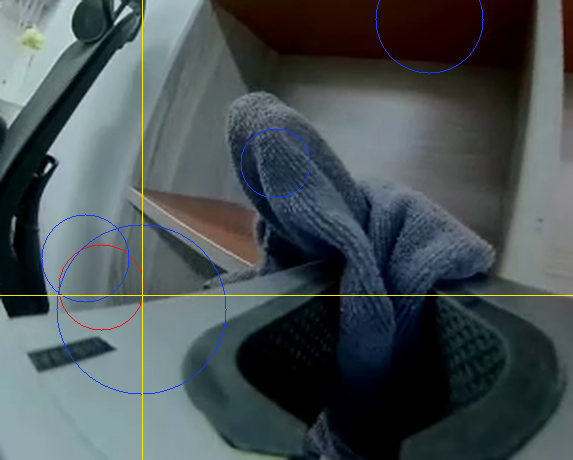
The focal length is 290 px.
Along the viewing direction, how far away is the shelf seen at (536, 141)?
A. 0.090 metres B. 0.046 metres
A
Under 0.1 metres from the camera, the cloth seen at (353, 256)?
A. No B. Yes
B
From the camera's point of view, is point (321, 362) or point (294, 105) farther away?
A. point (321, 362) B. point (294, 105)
B
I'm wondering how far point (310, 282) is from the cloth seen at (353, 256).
0.017 metres
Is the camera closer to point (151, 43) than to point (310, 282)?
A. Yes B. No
B
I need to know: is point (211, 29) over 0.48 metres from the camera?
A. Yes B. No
B
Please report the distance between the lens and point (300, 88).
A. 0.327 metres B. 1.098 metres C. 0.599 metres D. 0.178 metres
A
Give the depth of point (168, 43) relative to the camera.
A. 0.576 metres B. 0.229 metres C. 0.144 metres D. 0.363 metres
A
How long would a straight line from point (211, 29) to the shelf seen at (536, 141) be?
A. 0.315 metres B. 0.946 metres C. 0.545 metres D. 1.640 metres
A
